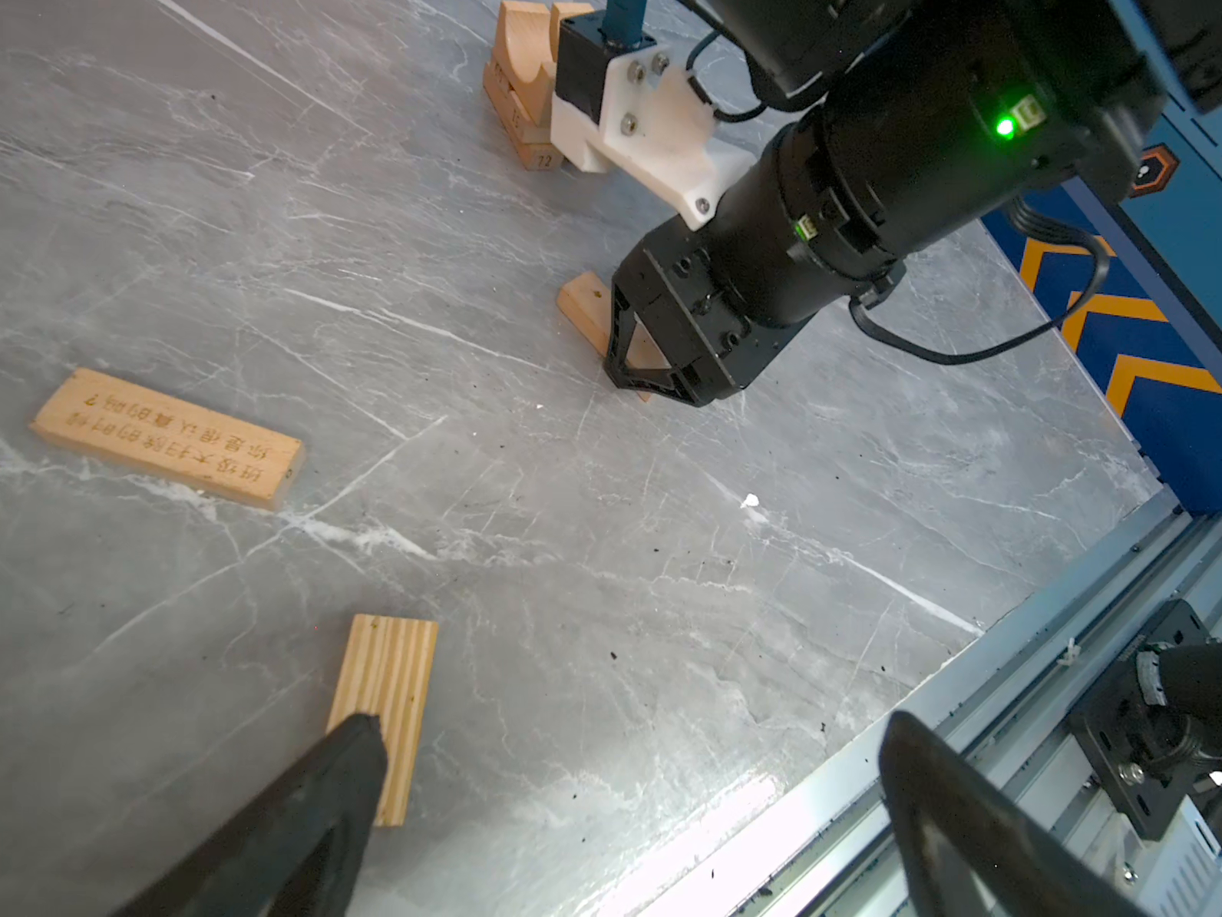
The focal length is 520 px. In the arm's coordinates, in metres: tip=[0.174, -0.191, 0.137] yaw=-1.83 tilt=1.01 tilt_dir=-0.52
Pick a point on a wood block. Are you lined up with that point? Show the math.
Wood block: at (110, 419)
Spot straight below the gripper: (497, 746)
Error right in the picture ≈ -0.148 m
Error up in the picture ≈ 0.095 m
Picture right, in the arm's axes = (cos(yaw), sin(yaw)) = (cos(-1.83), sin(-1.83)) = (-0.256, -0.967)
Picture up, in the arm's axes = (-sin(yaw), cos(yaw)) = (0.967, -0.256)
Move = error right * picture right + error up * picture up = -0.148 * (-0.256, -0.967) + 0.095 * (0.967, -0.256) = (0.130, 0.119) m
Target = tip + move = (0.174, -0.191) + (0.130, 0.119) = (0.304, -0.072) m
Length of the move = sqrt(0.130^2 + 0.119^2) = 0.176 m
Lined up (within 0.02 m)? 0.176 >= 0.02, so no
